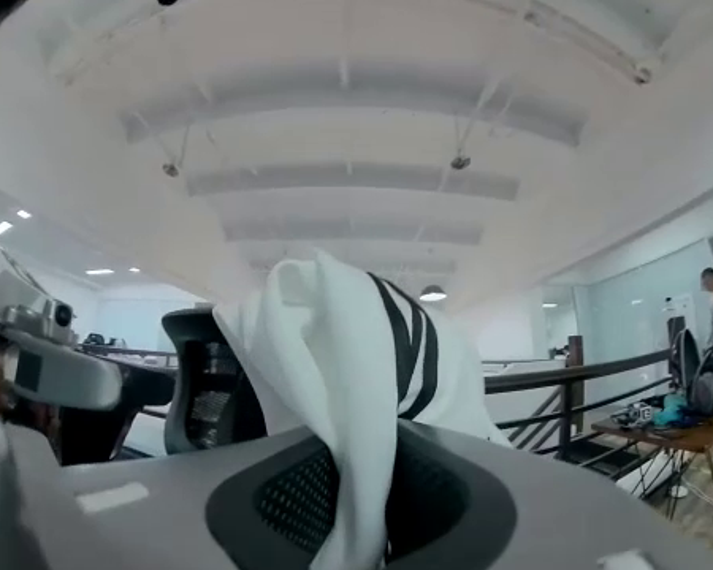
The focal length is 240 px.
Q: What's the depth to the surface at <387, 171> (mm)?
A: About 3370 millimetres.
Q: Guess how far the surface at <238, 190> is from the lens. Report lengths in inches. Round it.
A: About 146 inches.
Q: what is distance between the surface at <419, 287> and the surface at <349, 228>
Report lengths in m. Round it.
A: About 2.70 metres.
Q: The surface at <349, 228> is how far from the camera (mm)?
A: About 4747 millimetres.
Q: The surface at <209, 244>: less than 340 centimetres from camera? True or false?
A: False.
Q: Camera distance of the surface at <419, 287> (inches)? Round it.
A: About 250 inches.
